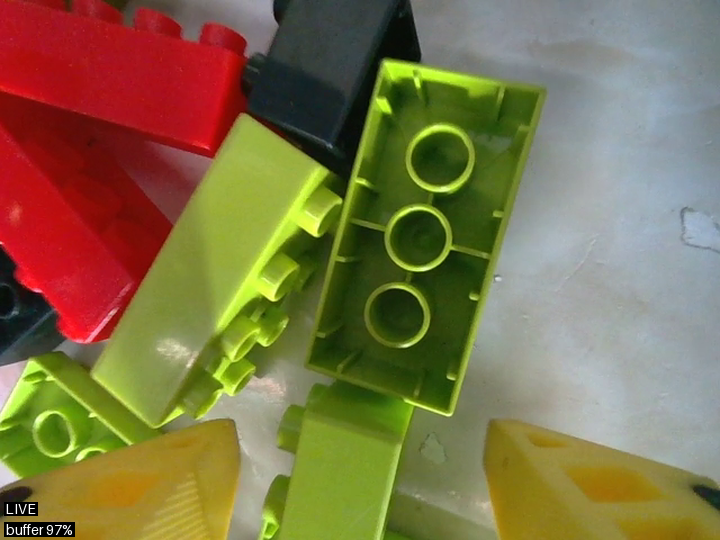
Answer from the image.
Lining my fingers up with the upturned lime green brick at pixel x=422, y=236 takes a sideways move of 1.3 cm to the right.
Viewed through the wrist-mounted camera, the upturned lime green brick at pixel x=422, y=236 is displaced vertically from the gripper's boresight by 3.8 cm up.
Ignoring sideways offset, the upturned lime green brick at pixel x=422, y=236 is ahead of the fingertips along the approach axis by 2.0 cm.
